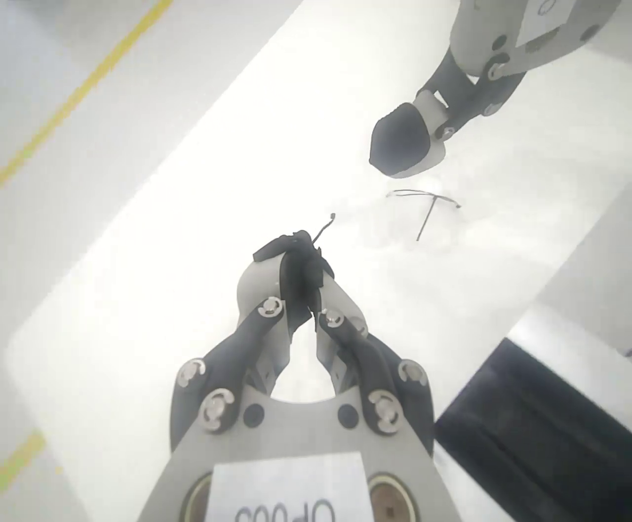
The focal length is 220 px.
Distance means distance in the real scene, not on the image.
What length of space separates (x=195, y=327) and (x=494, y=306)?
0.425 meters

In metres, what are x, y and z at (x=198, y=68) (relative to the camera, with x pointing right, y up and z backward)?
(-0.629, 1.137, -1.317)

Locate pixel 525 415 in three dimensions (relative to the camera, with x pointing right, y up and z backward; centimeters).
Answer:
(50.8, -35.7, -50.4)

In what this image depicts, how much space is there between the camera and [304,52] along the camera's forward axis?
1.302 feet

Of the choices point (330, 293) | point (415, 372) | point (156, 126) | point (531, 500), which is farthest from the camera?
point (156, 126)

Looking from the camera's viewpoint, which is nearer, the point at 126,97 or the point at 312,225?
the point at 312,225

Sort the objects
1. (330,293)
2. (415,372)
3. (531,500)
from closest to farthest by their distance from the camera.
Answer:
1. (415,372)
2. (330,293)
3. (531,500)

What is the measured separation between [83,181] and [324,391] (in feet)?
6.139

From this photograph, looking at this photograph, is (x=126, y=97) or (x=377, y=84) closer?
(x=377, y=84)

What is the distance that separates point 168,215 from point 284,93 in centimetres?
29.8

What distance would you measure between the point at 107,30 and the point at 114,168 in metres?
1.004

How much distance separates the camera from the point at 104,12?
59.04 inches

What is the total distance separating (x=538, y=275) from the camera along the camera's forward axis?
0.282m

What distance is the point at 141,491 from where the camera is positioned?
318 millimetres

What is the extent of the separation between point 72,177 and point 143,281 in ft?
5.377

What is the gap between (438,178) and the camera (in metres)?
0.325

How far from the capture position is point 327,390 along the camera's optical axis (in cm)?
30.2

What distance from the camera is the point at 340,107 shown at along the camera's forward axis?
0.369m

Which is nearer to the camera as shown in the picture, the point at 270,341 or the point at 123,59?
the point at 270,341

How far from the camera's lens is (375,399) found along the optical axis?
0.063 meters

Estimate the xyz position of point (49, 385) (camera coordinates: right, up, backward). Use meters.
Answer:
(-0.428, -0.212, -0.370)

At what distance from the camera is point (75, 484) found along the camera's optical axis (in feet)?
1.104

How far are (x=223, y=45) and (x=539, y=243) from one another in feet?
5.895
